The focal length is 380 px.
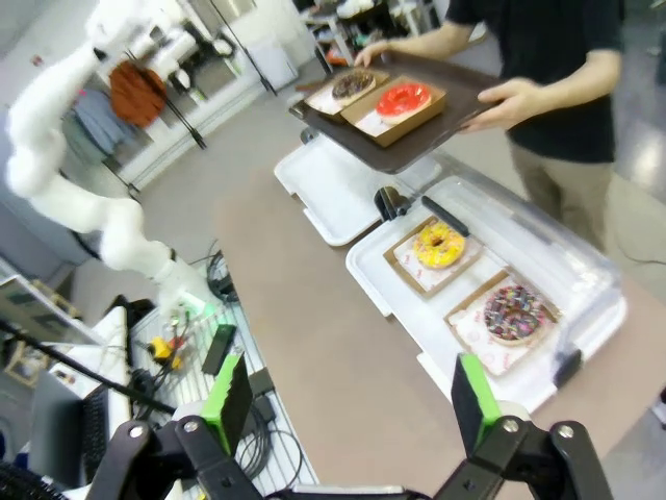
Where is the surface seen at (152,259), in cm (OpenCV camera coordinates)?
(-52.6, 0.5, 98.2)

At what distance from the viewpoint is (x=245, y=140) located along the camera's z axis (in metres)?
3.427

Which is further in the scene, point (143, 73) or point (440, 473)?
point (143, 73)

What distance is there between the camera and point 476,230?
659 mm

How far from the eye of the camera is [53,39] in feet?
8.307

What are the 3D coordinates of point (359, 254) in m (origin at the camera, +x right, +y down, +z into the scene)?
(0.042, -0.006, 0.744)

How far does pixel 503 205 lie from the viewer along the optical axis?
0.653 metres

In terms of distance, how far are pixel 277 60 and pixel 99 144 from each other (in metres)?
2.090

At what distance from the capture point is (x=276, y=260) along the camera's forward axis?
0.875 meters

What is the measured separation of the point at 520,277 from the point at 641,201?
1444 mm

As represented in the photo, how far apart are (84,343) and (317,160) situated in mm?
896

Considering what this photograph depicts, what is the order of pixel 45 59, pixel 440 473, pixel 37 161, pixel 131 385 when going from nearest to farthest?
pixel 440 473, pixel 37 161, pixel 131 385, pixel 45 59

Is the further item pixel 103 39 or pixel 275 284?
pixel 275 284

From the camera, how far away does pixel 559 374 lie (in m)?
0.423

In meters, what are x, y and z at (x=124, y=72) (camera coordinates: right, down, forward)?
(-2.135, -1.848, 3.029)

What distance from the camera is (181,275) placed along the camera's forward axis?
1057 mm

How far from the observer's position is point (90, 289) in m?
3.286

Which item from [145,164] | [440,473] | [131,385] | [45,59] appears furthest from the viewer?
[145,164]

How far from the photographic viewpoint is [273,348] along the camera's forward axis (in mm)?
723

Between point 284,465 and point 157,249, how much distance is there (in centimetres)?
67.6

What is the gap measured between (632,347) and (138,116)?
4107 millimetres

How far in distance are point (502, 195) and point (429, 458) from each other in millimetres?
483

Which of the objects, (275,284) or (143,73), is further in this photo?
(143,73)
